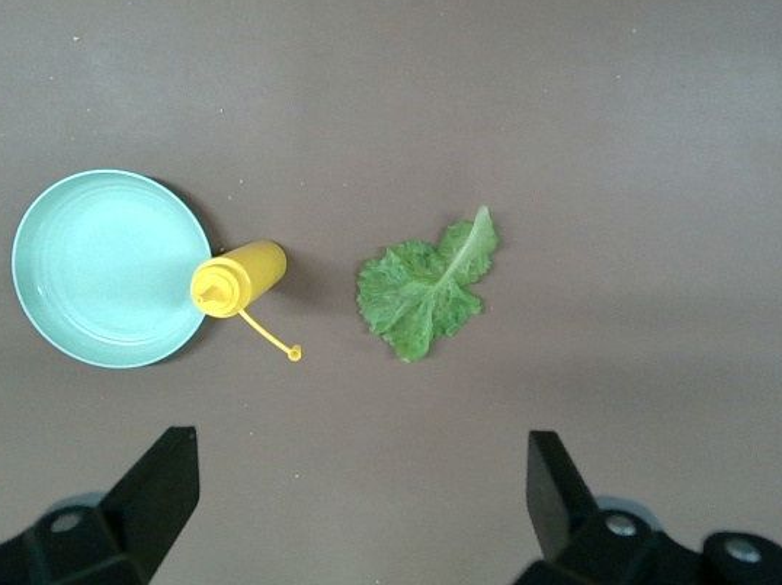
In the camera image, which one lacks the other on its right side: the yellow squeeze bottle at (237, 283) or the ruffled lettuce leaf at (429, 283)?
The ruffled lettuce leaf.
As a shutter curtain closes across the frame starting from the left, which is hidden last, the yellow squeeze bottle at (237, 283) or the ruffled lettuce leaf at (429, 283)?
The ruffled lettuce leaf.
